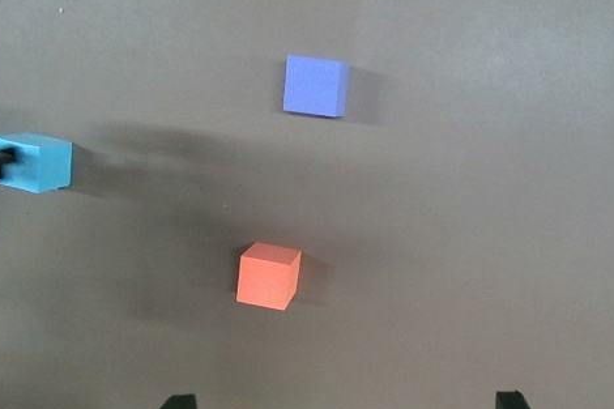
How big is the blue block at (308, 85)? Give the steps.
Real size ≈ 6.8 cm
Edges: (285, 83), (346, 90)
Size in the image = √((346 − 285)² + (90 − 83)²) = 61 px
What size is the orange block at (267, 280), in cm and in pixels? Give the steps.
Real size ≈ 7.7 cm
Edges: (262, 306), (274, 246)
Size in the image = √((274 − 262)² + (306 − 246)²) = 61 px
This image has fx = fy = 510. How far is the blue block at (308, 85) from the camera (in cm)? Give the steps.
Depth = focal length × real size ÷ size in the image = 510 × 6.8 ÷ 61 = 56.9 cm
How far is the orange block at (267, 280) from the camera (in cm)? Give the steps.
Depth = focal length × real size ÷ size in the image = 510 × 7.7 ÷ 61 = 64.4 cm
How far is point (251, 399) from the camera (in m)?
0.723
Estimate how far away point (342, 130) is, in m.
0.622
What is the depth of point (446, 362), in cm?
67.8
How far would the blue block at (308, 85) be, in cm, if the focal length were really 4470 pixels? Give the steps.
Depth = focal length × real size ÷ size in the image = 4470 × 6.8 ÷ 61 = 498.3 cm
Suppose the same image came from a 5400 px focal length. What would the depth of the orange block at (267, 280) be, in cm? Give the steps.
Depth = focal length × real size ÷ size in the image = 5400 × 7.7 ÷ 61 = 681.6 cm
